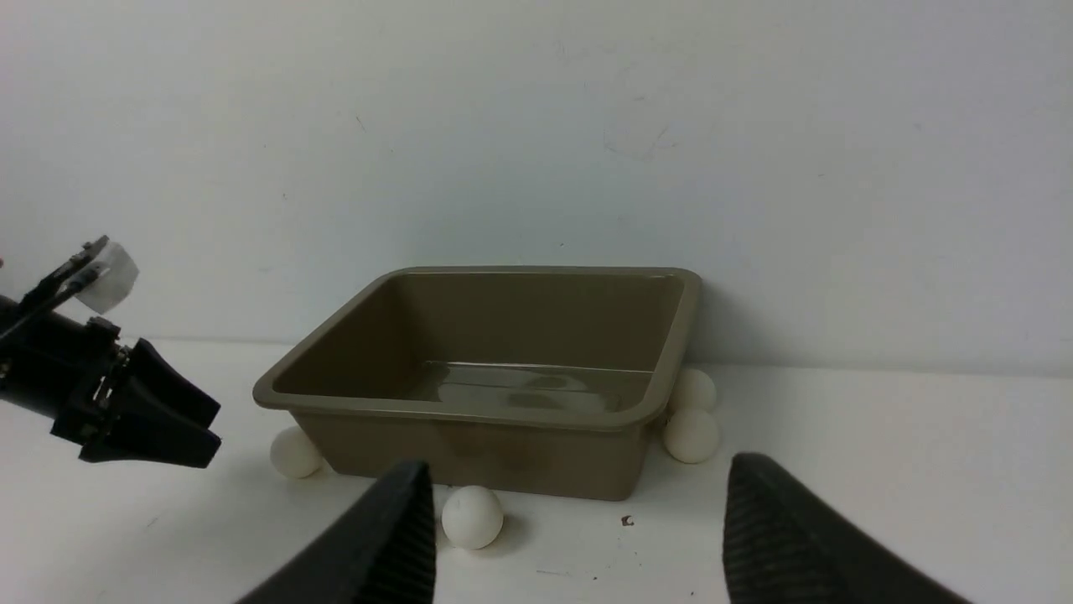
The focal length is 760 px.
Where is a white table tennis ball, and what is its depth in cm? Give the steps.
Location: (471, 518)
Opposite edges: (472, 486), (472, 549)
Size in the image = 549 - 486 = 63 px
True size ≈ 4.0 cm
Distance from the camera = focal length × true size / size in the image = 760 × 4.0 / 63 = 48.3 cm
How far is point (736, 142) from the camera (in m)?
0.584
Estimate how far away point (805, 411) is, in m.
0.597
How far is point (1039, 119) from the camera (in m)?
0.516
